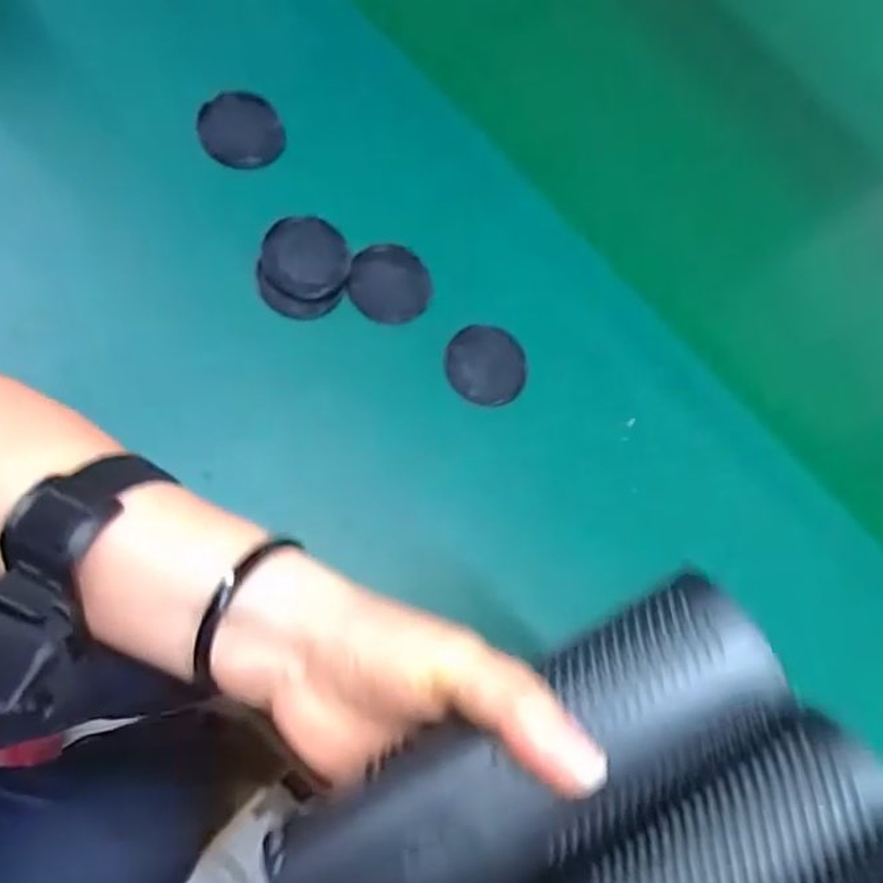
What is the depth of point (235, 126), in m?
0.457
